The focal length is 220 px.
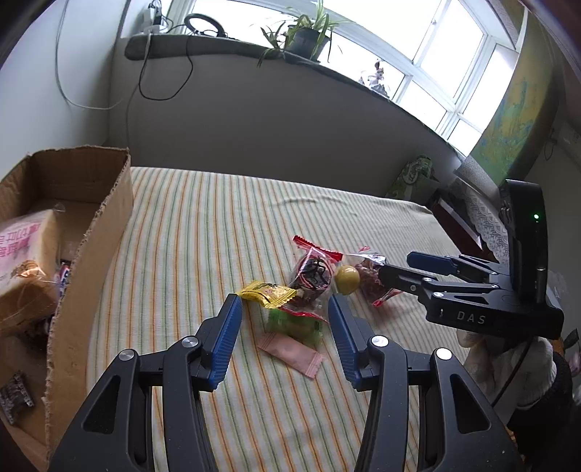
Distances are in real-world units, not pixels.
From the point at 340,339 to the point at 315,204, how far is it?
23.3 centimetres

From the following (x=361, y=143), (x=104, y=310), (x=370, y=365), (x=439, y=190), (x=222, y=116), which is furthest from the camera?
(x=439, y=190)

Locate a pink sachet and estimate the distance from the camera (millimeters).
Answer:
(290, 354), 152 millimeters

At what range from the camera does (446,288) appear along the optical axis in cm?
12.6

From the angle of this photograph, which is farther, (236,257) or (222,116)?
(222,116)

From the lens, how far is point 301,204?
290 millimetres

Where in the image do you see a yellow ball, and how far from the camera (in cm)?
(346, 278), 19.7 cm

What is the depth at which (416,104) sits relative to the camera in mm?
1361

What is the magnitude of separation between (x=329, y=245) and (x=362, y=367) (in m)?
0.194

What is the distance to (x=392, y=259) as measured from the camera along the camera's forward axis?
0.283 metres

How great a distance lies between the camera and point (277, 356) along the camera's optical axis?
0.149m

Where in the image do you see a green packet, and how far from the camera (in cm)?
(295, 325), 17.1 cm

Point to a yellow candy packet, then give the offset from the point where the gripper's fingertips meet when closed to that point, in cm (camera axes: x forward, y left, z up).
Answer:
(267, 290), offset (2.7, 1.3, 0.0)

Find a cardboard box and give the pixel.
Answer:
(92, 247)

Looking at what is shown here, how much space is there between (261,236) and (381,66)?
947mm

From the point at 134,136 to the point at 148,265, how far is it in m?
0.562

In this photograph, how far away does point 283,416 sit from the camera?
0.386ft

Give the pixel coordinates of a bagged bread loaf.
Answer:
(25,261)

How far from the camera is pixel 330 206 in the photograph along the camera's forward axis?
31.5 cm

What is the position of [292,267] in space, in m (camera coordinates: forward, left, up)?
(0.216, -0.006, -0.025)

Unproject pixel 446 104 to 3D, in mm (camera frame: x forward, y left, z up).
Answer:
(1348, -1450, 1246)

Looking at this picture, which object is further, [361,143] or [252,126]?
[361,143]

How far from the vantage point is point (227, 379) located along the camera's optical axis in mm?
126
